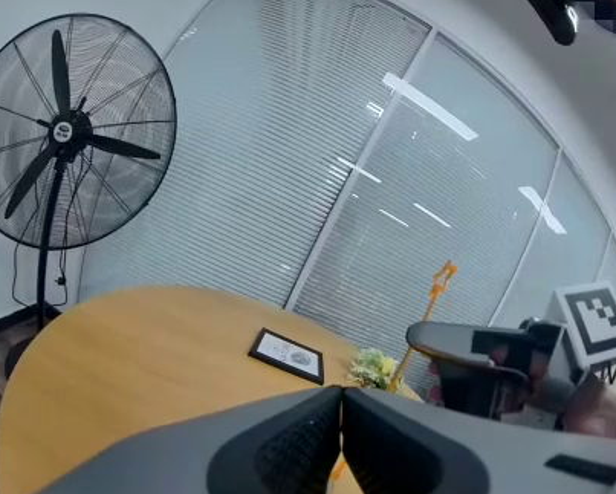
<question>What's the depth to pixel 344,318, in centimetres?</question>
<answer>102.2 cm</answer>
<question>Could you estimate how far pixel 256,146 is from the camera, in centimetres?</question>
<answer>95.5 cm</answer>
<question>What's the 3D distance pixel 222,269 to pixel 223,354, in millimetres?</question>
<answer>557 mm</answer>
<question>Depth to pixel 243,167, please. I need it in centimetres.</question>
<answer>96.1 cm</answer>
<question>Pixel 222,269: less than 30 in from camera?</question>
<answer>no</answer>
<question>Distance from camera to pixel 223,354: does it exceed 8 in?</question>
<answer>yes</answer>
